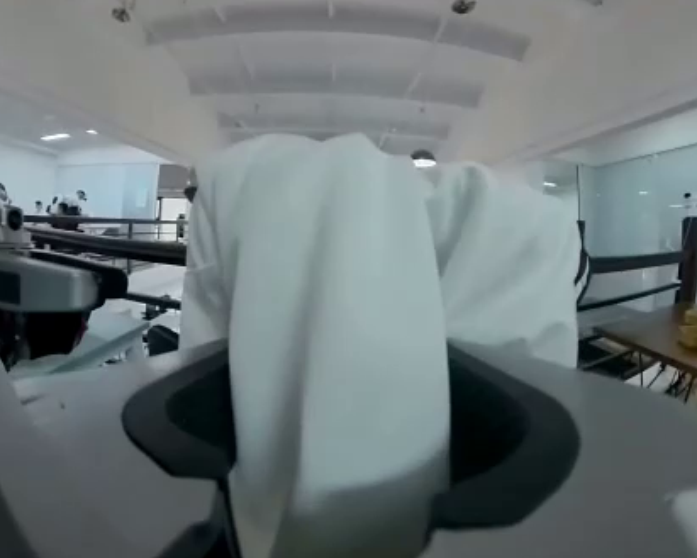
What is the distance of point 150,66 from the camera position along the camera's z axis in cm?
247.9

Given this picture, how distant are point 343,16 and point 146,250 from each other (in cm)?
340.7

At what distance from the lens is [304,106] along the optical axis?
162.39 inches

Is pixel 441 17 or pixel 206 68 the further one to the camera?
pixel 206 68

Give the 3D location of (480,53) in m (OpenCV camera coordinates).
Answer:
(1.917, -3.050, 2.453)

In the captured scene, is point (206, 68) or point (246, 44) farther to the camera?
point (206, 68)

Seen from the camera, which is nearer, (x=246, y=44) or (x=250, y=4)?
(x=250, y=4)

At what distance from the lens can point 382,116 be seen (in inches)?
173.67

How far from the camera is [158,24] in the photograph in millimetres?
1871

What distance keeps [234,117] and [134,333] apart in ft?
17.903

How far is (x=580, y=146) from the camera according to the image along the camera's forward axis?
6.851ft

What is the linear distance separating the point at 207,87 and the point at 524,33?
5237 millimetres

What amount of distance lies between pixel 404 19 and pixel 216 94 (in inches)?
143.98

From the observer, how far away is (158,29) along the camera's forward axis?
1965mm

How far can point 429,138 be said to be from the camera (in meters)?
5.216

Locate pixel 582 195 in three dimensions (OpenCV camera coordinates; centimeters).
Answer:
(387.4, -113.9, 319.1)

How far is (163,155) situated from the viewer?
377.4cm

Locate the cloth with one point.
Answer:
(336, 295)
